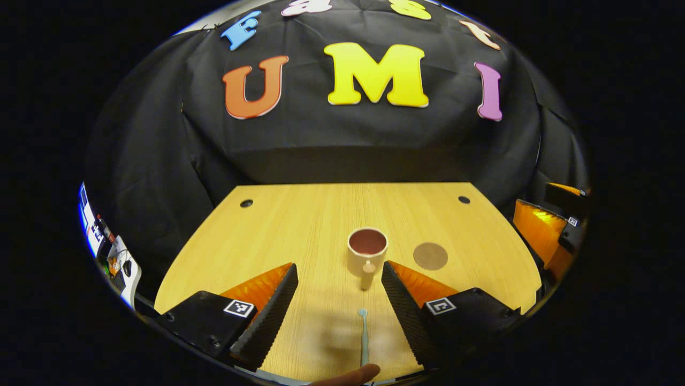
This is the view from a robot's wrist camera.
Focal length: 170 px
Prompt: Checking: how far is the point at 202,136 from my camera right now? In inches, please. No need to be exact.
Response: 20 inches

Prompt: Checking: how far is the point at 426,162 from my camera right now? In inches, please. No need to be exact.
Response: 22 inches

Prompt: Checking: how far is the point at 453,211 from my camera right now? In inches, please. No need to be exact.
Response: 17 inches

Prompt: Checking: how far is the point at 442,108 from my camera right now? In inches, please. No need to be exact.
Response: 18 inches

